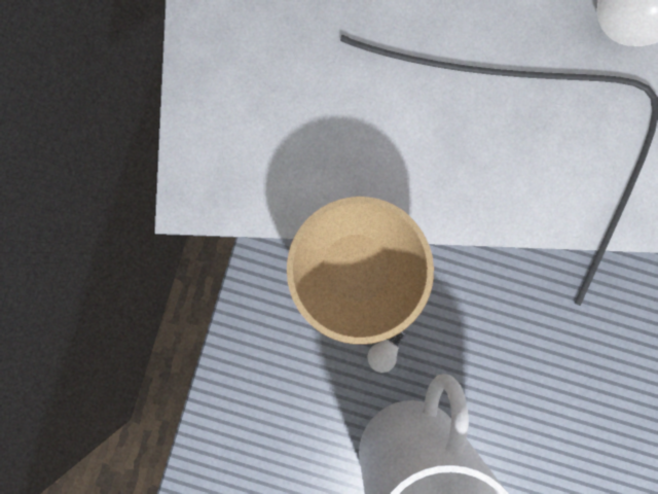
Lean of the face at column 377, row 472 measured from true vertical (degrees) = 0
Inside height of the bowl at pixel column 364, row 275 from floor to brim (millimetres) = 48
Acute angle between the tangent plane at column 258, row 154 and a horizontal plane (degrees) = 0
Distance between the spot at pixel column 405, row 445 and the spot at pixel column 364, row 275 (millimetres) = 127
